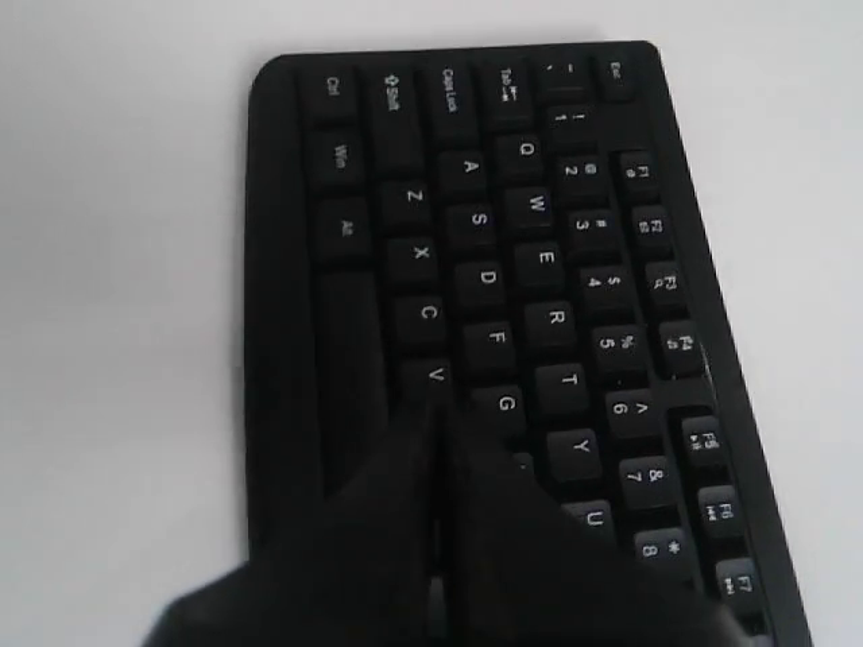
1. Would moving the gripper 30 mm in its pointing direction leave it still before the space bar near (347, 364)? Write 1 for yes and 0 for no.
1
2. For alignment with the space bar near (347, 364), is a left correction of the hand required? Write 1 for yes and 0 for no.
1
